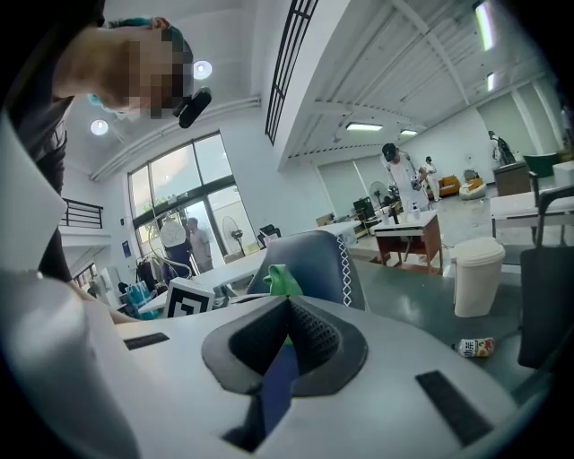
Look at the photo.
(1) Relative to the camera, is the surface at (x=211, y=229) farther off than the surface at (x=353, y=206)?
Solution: no
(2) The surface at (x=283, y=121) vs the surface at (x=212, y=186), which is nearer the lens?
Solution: the surface at (x=283, y=121)
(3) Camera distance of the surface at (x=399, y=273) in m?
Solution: 1.10 m
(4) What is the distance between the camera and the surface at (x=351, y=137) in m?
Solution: 3.37 m
